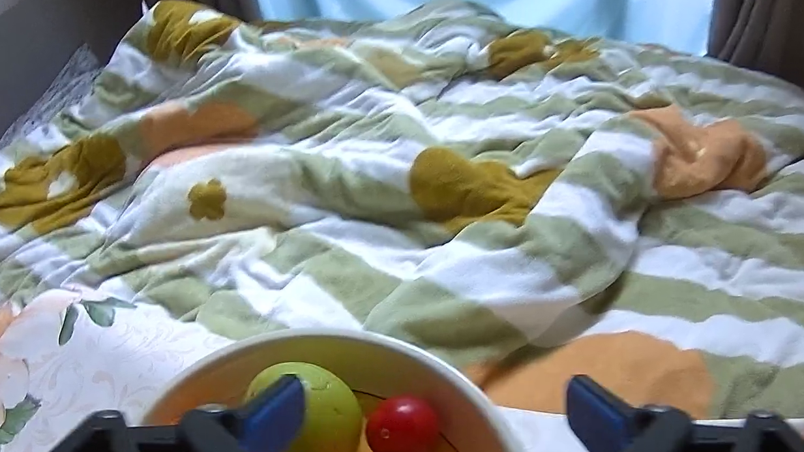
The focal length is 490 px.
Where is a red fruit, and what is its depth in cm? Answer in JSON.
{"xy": [405, 423], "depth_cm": 18.5}
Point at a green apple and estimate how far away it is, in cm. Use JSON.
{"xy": [328, 437], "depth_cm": 17.5}
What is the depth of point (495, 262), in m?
0.44
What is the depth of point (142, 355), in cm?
26.3
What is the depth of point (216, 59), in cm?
76.1
